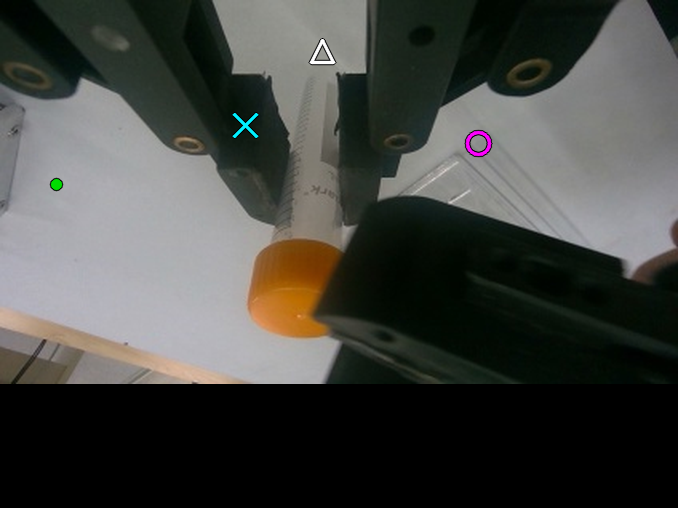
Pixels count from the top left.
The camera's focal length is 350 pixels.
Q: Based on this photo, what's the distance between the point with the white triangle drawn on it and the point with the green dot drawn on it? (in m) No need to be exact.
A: 0.20 m.
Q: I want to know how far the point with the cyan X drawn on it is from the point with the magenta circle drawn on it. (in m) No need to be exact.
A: 0.17 m.
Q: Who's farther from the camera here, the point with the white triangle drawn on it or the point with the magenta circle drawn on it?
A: The point with the magenta circle drawn on it.
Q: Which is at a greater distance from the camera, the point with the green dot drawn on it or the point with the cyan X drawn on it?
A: The point with the green dot drawn on it.
